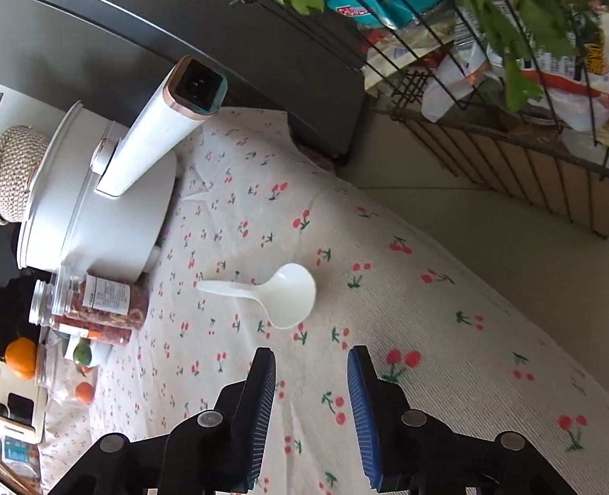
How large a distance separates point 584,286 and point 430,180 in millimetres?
292

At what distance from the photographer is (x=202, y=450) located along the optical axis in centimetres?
6.4

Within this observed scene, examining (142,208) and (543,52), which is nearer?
(543,52)

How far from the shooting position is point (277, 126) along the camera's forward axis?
496 millimetres

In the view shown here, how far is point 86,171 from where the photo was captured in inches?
11.80

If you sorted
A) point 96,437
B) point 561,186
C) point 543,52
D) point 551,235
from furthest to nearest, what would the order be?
point 96,437 → point 551,235 → point 561,186 → point 543,52

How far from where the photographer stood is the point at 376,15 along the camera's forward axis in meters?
0.17

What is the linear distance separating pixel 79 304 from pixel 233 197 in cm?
22.9

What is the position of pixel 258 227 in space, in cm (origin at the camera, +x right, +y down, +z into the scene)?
(-3.4, -1.5, 23.6)

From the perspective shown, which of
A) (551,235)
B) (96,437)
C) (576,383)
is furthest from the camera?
(96,437)

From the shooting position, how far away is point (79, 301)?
0.31m

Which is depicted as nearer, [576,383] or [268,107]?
[576,383]

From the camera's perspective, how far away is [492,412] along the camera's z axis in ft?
0.29

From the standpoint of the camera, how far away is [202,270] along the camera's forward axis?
11.22 inches

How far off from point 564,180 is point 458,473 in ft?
0.90

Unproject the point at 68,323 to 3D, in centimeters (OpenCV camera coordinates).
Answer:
(-31.0, 9.4, 33.5)

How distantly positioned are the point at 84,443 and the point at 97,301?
60.2 centimetres

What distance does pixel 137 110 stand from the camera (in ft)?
2.06

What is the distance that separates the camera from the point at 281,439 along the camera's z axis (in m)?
0.16

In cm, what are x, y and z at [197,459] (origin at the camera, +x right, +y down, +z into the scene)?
(-2.5, 4.8, 6.0)

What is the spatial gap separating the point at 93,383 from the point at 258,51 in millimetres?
669

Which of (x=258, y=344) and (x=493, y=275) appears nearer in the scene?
(x=258, y=344)

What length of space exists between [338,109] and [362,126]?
0.259 ft
